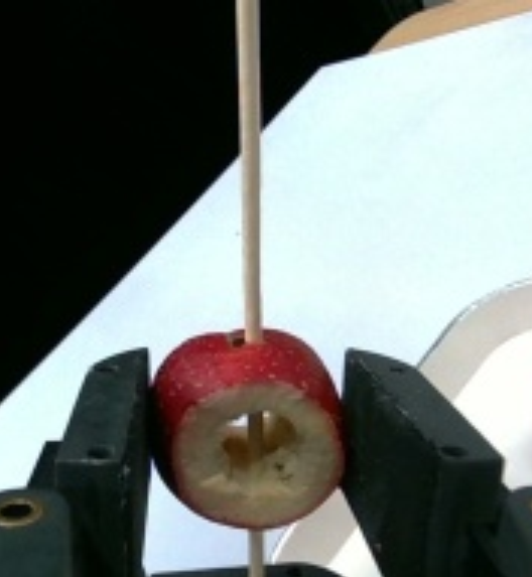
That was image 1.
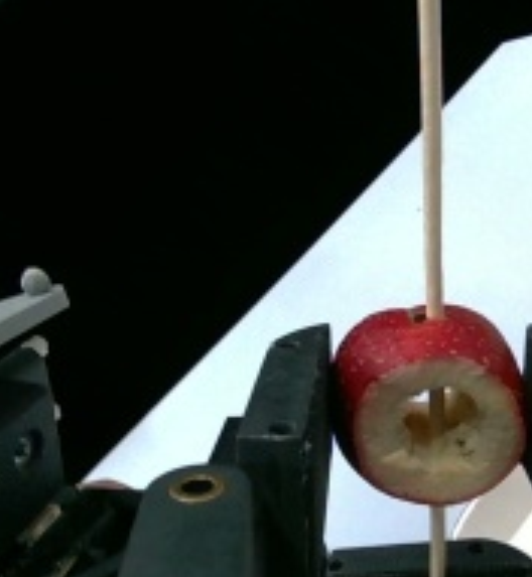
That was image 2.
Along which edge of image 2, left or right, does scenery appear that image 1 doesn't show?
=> left
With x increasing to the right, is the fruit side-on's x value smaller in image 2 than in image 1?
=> no
